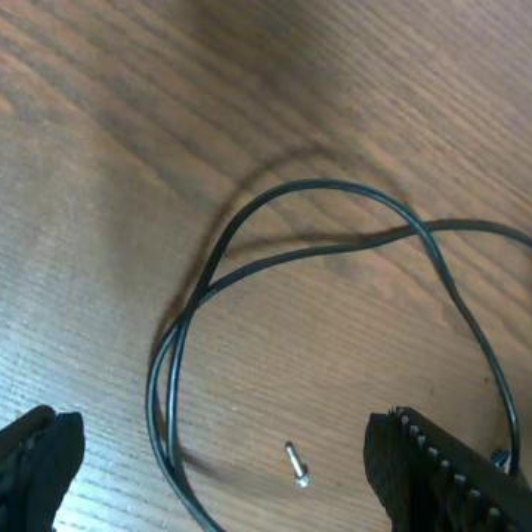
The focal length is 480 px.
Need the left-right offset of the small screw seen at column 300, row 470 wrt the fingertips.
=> Right 1.6 in.
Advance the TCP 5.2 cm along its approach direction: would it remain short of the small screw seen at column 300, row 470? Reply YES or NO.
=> YES.
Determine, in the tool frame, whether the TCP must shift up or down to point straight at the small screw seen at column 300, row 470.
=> Down.
